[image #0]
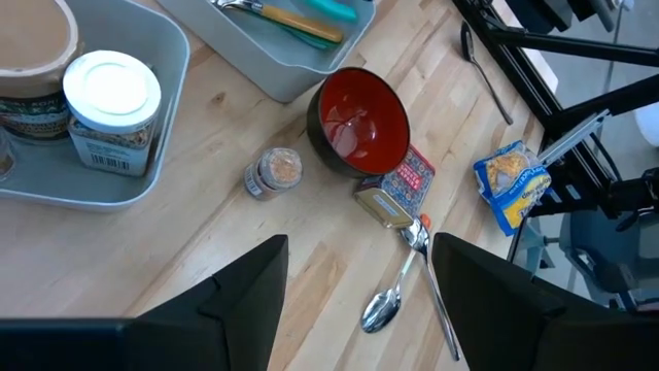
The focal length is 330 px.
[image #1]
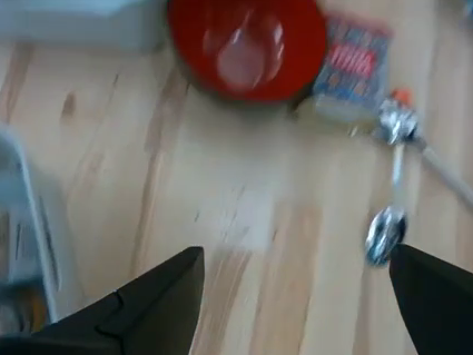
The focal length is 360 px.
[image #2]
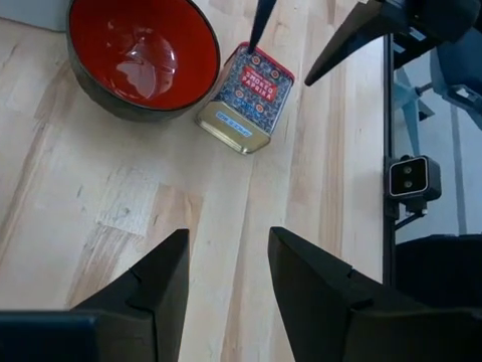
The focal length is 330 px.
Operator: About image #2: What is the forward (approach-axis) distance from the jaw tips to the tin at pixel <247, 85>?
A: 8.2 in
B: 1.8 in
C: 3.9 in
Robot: A
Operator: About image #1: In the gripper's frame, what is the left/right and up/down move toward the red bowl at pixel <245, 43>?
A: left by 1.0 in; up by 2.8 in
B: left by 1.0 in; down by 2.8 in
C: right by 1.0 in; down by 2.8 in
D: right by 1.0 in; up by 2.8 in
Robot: A
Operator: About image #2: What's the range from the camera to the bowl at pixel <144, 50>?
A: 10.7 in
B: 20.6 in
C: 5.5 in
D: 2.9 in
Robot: A
